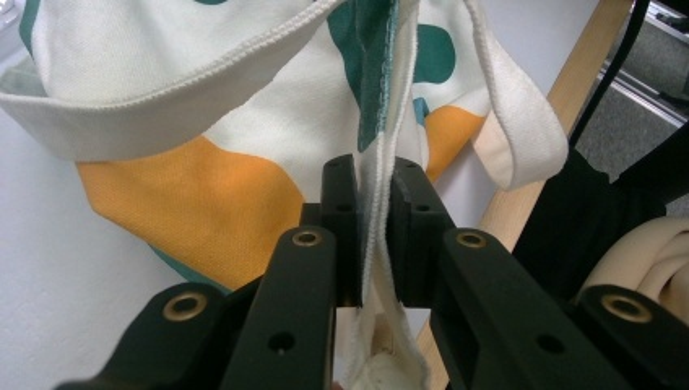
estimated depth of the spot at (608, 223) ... 13 inches
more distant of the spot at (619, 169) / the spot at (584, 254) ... the spot at (619, 169)
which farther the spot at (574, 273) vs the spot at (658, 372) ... the spot at (574, 273)
